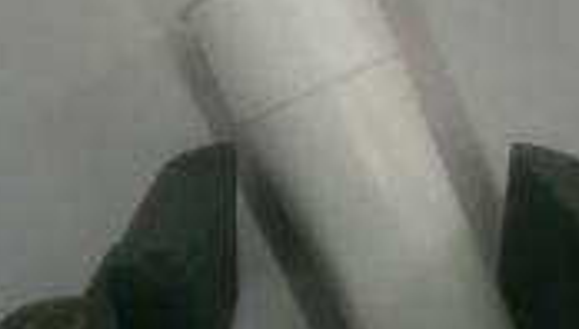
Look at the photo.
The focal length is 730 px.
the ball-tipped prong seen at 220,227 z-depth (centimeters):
Ball-tipped prong not found
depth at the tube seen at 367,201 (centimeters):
9.2
